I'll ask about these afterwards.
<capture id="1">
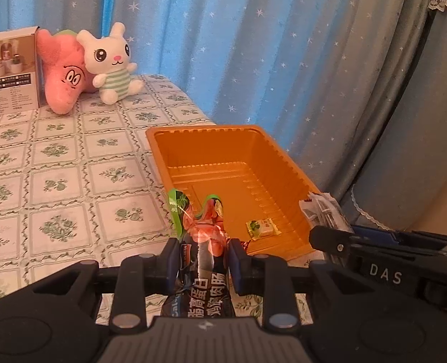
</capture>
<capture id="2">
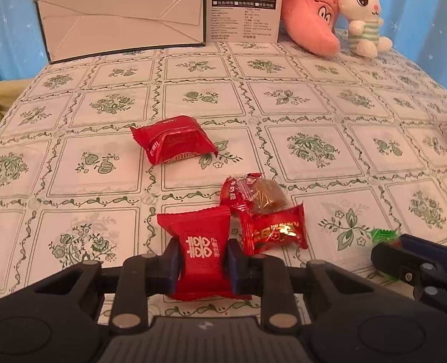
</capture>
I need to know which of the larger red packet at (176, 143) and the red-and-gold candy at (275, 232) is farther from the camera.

larger red packet

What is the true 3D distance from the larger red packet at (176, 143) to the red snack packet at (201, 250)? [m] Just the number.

0.105

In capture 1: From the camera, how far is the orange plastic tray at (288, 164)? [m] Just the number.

0.424

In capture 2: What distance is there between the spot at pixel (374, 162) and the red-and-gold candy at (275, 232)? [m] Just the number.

0.151

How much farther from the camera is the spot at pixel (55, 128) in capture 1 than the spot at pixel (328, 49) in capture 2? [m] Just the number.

0.071

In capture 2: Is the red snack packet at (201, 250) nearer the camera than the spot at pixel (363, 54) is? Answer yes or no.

yes

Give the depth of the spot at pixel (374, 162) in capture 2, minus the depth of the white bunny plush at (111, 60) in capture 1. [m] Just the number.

-0.272

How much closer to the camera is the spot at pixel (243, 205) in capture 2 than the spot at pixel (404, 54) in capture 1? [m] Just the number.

0.697

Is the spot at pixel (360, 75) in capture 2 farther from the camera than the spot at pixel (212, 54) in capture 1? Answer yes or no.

no

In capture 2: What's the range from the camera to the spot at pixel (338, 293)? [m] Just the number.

0.071

